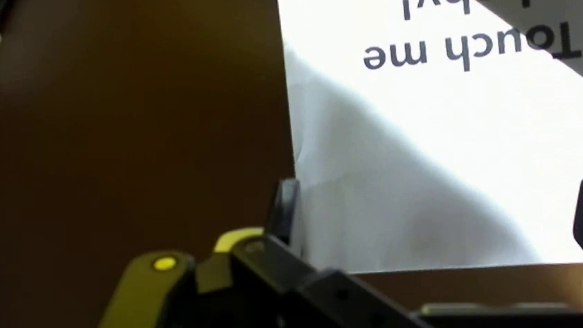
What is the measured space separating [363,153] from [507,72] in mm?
101

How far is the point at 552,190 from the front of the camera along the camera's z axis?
293 millimetres

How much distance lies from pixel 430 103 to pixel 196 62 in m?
0.179

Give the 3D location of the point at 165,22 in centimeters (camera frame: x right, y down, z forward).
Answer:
(-9.8, -11.1, 40.7)

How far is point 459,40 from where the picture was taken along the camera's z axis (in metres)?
0.300

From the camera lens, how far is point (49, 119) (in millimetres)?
441

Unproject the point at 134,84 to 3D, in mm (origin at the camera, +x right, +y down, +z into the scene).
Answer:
(-121, -62, 409)

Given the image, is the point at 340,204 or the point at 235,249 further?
the point at 340,204

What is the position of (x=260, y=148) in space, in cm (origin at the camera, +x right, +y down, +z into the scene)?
(-2.1, -1.1, 35.7)

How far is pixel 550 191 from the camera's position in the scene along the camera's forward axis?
0.293m

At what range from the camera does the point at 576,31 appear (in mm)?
283

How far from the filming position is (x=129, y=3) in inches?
16.93

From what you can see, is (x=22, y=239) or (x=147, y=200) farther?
(x=22, y=239)

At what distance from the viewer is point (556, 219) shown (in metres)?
0.294

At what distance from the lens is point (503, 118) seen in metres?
0.296

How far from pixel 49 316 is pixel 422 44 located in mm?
373

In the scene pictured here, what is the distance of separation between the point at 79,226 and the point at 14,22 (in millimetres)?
200

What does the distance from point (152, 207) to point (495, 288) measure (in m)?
0.252

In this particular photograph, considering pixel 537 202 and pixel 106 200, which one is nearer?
pixel 537 202

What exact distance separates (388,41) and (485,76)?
0.063 m

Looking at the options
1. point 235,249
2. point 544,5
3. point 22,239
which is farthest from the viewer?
point 22,239

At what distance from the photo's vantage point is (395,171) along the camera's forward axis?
1.029ft

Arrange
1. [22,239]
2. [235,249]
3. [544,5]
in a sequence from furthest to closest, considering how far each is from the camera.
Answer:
[22,239] → [544,5] → [235,249]
